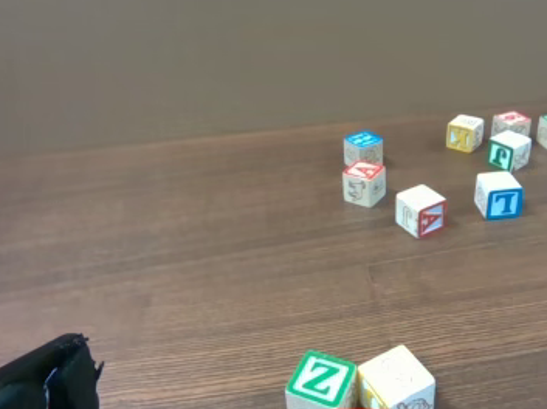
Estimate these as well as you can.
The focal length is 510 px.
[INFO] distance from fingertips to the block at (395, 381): 0.179 m
